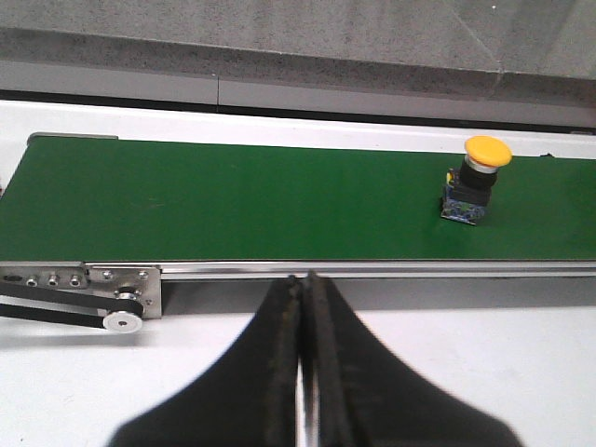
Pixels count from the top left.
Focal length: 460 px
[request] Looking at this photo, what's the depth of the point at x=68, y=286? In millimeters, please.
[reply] It's about 334 millimeters away.
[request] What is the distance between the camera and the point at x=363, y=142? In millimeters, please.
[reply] About 613 millimeters from the camera.
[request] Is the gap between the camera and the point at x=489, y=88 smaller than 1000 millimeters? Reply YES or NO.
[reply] YES
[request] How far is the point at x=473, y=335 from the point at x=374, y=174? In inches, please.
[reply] Around 6.8 inches, point to point.
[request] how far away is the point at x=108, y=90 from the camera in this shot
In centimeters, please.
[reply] I'd estimate 58.2 centimeters.
